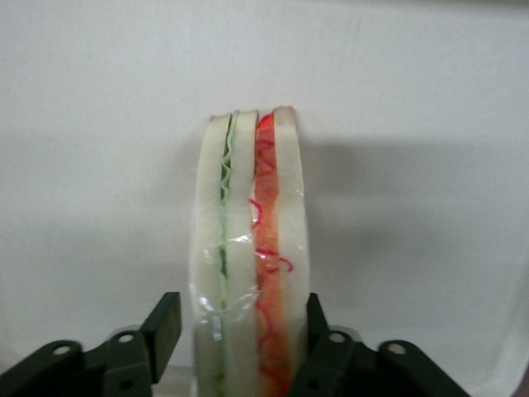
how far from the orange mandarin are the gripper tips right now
No orange mandarin visible
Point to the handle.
Not visible
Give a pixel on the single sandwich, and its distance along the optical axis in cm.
(248, 257), 12.3 centimeters
